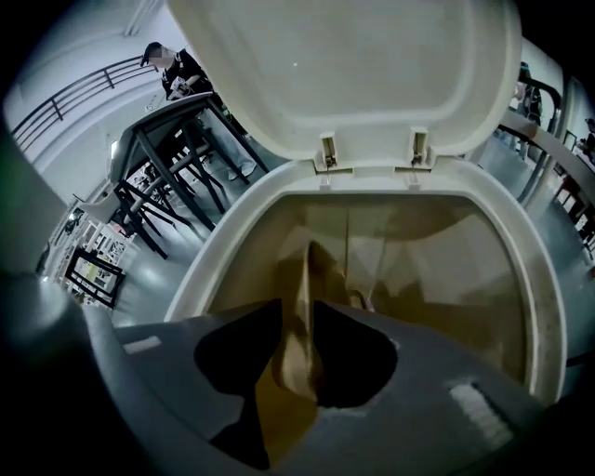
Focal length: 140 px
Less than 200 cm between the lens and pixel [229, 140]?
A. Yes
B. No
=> A. Yes
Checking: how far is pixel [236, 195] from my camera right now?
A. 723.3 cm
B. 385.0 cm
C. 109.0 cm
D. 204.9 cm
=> C. 109.0 cm
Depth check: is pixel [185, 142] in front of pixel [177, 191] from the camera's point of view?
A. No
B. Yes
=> A. No
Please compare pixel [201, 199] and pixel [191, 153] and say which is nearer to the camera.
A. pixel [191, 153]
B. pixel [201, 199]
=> A. pixel [191, 153]
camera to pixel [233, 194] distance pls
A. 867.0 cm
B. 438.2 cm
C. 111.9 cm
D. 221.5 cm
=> C. 111.9 cm
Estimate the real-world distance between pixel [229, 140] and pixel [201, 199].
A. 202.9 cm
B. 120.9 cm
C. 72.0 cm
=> C. 72.0 cm
